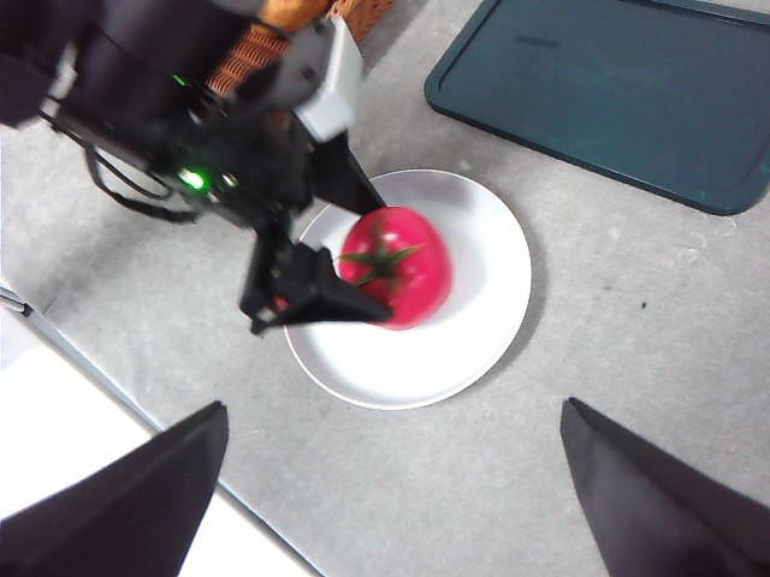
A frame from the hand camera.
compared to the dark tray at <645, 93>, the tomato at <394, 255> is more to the left in this shot.
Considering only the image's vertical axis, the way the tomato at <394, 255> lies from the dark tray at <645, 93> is down.
